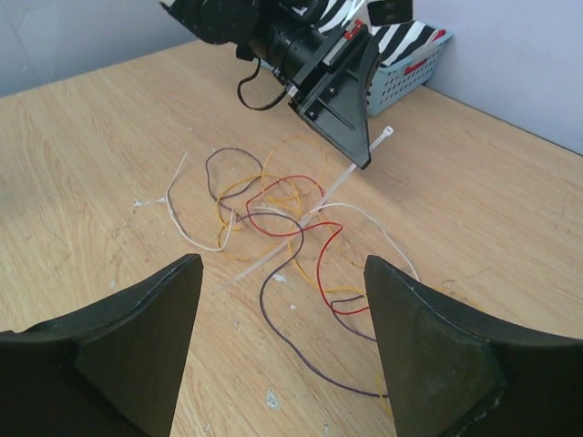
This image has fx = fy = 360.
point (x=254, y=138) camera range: 52.4 cm.
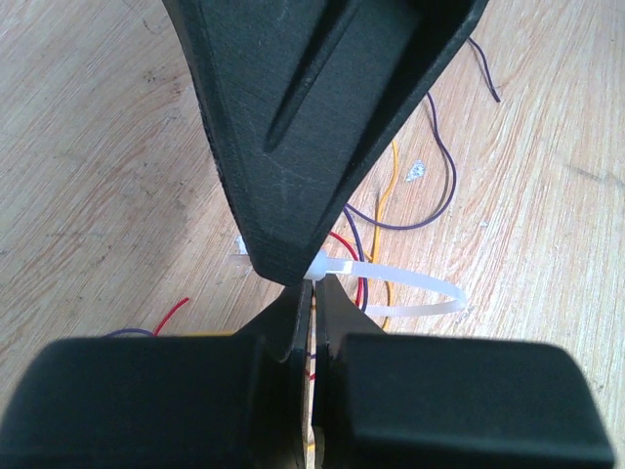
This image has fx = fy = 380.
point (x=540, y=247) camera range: 23.2 cm.
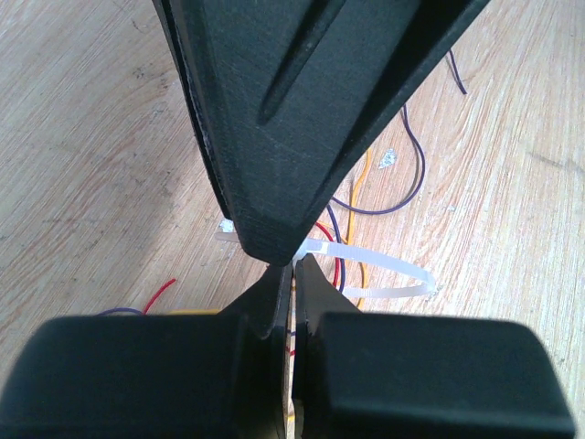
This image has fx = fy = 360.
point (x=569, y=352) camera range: 20.9 cm.
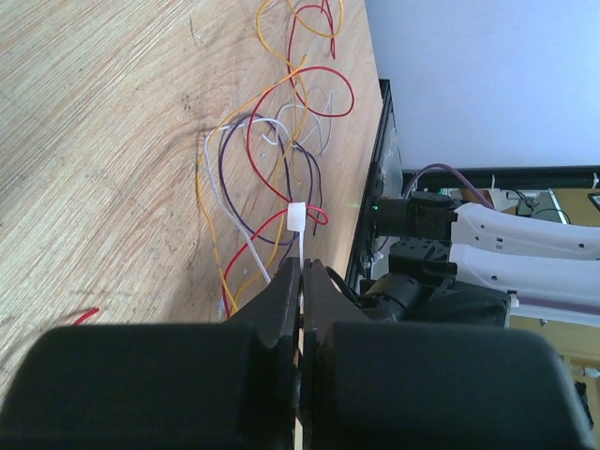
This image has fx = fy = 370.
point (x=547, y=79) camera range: 65.8 cm.
